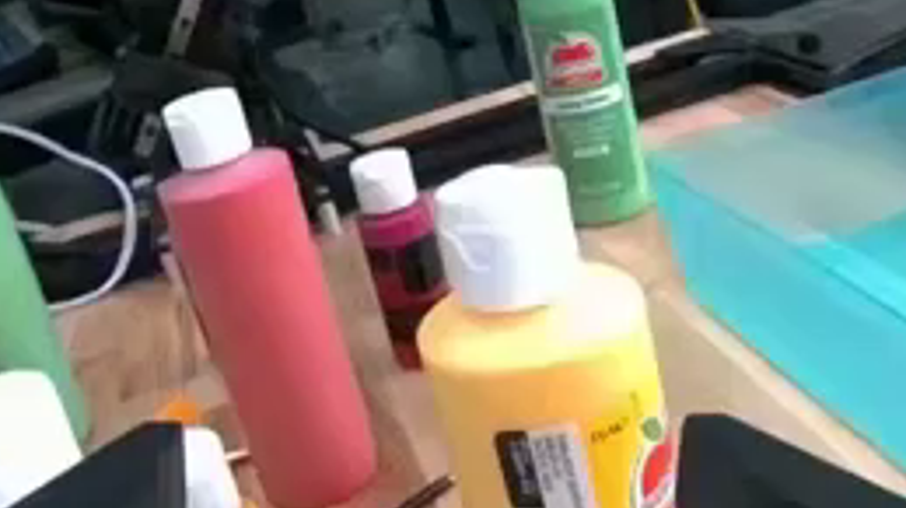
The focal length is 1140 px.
**Question:** Listing them right to left as the camera sees them, which should I name first, the red bottle at (397, 208) or the pink bottle at (246, 257)?
**Answer:** The red bottle.

**Question:** Which way should the pink bottle at (246, 257) slide to get closer to the centre of the photo, right or left?
**Answer:** Right.

